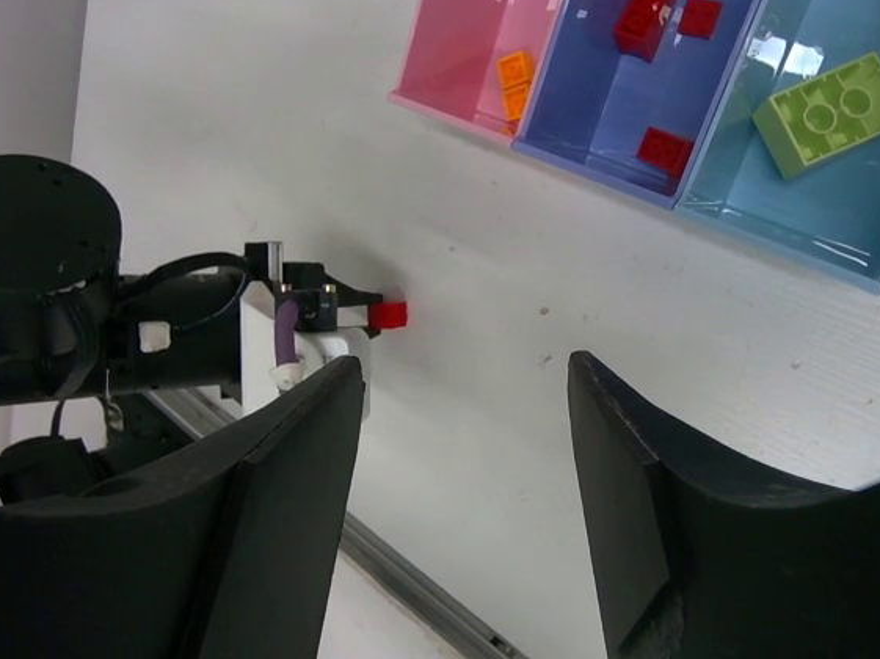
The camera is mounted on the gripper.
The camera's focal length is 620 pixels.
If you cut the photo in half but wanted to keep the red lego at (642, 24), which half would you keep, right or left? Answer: Right.
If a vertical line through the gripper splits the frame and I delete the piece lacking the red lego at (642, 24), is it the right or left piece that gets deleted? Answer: Left.
